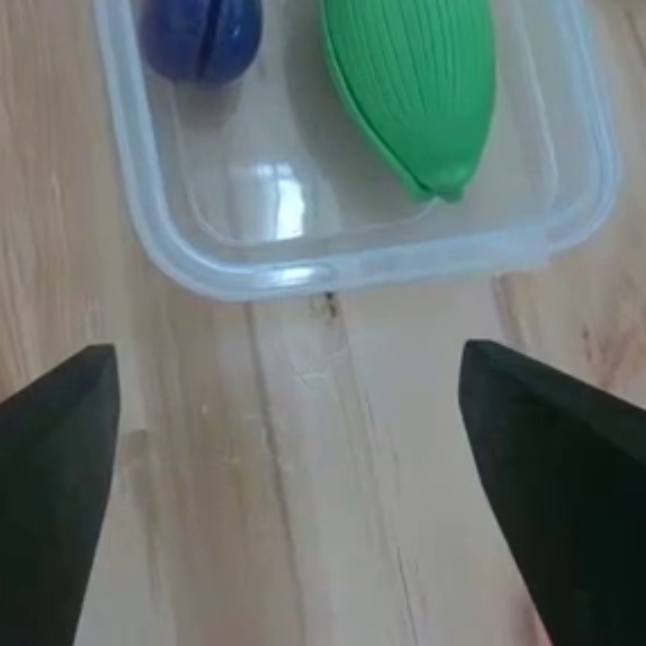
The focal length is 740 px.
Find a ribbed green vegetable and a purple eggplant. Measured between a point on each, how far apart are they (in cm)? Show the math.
Ribbed green vegetable: pixel (407, 25), depth ≈ 19.1 cm
Purple eggplant: pixel (202, 16), depth ≈ 19.2 cm
Gap across the image ≈ 5.4 cm
Depth gap = 19.2 - 19.1 = 0.1 cm
Total distance = √(gap across the image² + depth gap²) = √(5.4² + 0.1²) = 5.4 cm
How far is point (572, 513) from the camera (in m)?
0.08
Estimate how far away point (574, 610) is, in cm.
7.8
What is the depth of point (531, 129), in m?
0.20
